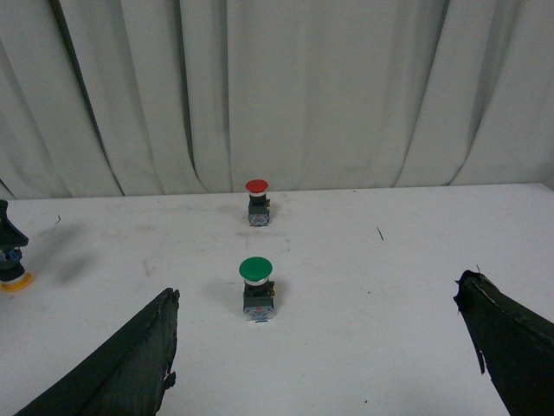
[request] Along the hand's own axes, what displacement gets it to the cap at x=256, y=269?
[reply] Left: 3.2 centimeters; down: 18.0 centimeters; forward: 22.8 centimeters.
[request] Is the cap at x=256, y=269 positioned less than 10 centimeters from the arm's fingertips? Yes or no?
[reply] No.
